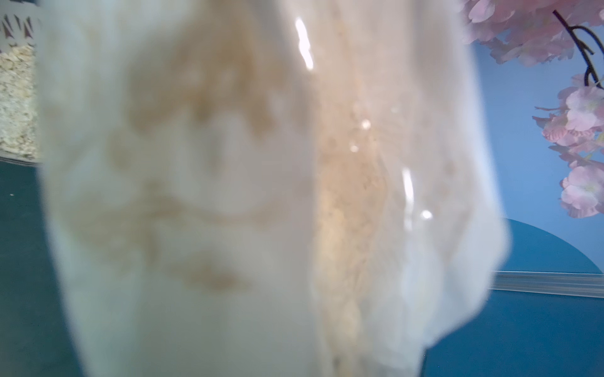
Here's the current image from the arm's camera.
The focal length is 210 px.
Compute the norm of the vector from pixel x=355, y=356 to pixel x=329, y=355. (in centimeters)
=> Somewhere around 5.3 centimeters.
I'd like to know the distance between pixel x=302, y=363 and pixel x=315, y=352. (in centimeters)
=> About 0.5 centimeters, straight-line.
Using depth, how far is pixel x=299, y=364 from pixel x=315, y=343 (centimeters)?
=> The distance is about 0.8 centimeters.
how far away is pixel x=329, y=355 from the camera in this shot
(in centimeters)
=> Its depth is about 5.9 centimeters.
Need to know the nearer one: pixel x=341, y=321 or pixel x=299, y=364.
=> Pixel x=299, y=364 is closer to the camera.
